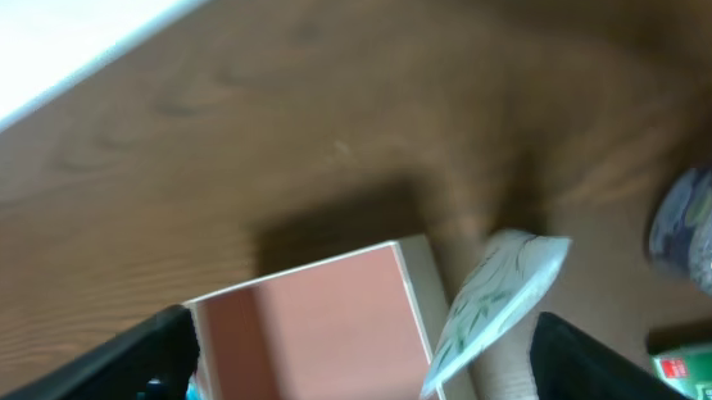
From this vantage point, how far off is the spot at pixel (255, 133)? Approximately 43.9cm.
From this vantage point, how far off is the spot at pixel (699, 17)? Approximately 29.2cm.
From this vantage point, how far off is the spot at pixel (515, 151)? Approximately 33.8cm.
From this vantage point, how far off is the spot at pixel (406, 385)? Approximately 36.5cm.
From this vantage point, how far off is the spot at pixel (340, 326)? Approximately 39.1cm.
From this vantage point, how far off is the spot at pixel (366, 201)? Approximately 38.7cm.
